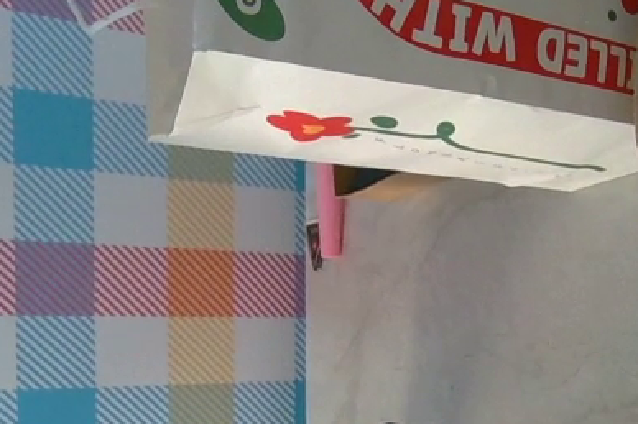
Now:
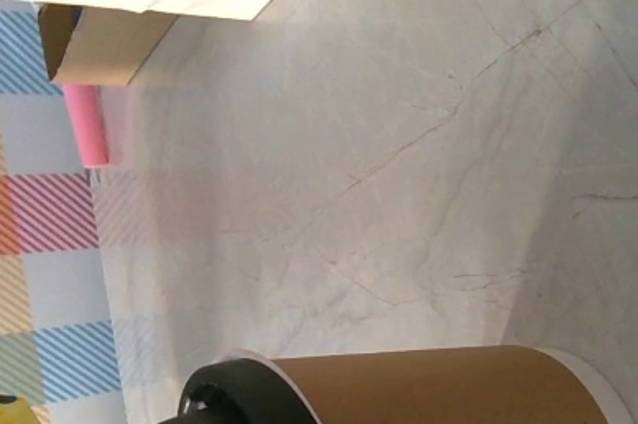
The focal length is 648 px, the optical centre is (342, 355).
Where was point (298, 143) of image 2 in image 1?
[609, 286]
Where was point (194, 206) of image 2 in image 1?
[462, 309]
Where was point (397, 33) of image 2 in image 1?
out of view
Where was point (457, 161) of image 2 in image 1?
out of view
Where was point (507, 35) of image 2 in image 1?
out of view
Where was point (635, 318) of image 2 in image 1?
out of view
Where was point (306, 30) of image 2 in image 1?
[635, 212]
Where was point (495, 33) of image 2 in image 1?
out of view
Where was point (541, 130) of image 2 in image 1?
out of view
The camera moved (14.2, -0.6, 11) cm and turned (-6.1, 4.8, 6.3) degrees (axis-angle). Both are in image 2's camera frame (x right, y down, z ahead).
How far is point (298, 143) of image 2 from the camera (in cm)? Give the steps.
In image 1: (609, 286)
Lens distortion: small
Corrected for the turn = (609, 286) rotated by (6.1, -4.8, -6.3) degrees = (539, 193)
Shift in x = 539 - 298 = 241 px
Pixels from centre = 539 - 342 = 197 px
Depth = (focal length * move right - pixels from centre * move ahead) / shift = (648 * 14.2 - 197 * 11) / 241 = (9201.6 - 2167) / 241 = 7034.6 / 241 = 29.2 cm
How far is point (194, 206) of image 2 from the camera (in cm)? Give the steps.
In image 1: (462, 309)
Lens distortion: small
Corrected for the turn = (462, 309) rotated by (6.1, -4.8, -6.3) degrees = (398, 230)
Shift in x = 398 - 194 = 204 px
Pixels from centre = 398 - 342 = 56 px
Depth = (focal length * move right - pixels from centre * move ahead) / shift = (648 * 14.2 - 56 * 11) / 204 = (9201.6 - 616) / 204 = 8585.6 / 204 = 42.1 cm
